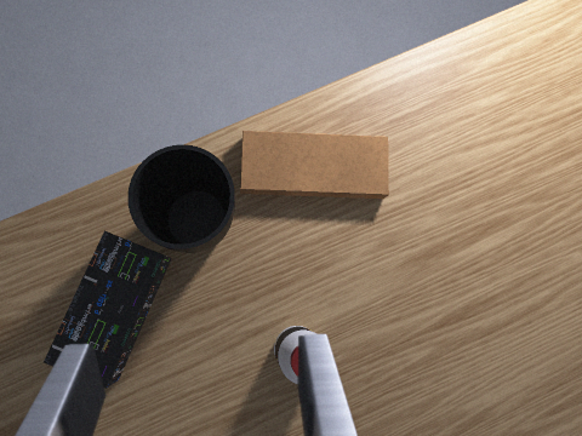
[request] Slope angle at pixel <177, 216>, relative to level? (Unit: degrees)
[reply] roughly 0°
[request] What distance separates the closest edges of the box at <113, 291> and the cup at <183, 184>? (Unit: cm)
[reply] roughly 1.0 centimetres
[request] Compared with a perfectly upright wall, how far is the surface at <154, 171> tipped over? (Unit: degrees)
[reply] roughly 2°
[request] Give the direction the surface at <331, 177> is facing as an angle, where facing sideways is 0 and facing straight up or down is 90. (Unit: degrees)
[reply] roughly 90°
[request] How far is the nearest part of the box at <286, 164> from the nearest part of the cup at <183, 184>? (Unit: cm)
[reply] roughly 1.8 centimetres
